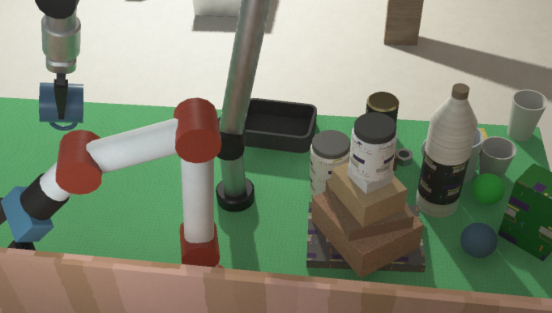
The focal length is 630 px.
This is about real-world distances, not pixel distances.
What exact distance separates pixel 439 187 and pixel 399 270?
189 millimetres

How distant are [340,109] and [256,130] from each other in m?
1.127

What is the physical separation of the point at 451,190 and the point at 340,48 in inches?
66.90

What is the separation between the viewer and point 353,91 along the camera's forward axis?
8.748 ft

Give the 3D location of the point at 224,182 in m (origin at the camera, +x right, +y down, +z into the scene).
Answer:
(-0.112, 0.055, 1.352)

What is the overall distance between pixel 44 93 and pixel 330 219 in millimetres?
601

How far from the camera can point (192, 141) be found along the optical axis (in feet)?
3.020

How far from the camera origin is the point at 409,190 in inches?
55.76

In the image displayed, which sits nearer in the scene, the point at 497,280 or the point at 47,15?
the point at 47,15

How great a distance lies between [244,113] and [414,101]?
152.7 cm

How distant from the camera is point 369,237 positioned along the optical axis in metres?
1.203

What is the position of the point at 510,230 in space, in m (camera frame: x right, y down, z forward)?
(0.471, 0.149, 1.285)

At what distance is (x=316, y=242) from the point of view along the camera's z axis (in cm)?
128.7

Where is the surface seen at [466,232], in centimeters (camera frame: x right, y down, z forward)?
(37.4, 14.9, 125.3)

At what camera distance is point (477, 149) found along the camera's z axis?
1.364m

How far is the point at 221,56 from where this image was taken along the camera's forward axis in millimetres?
2886

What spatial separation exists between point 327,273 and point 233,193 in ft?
0.887

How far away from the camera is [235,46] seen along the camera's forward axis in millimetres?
1118

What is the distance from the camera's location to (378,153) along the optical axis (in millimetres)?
1093

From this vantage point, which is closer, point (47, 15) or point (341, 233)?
point (47, 15)
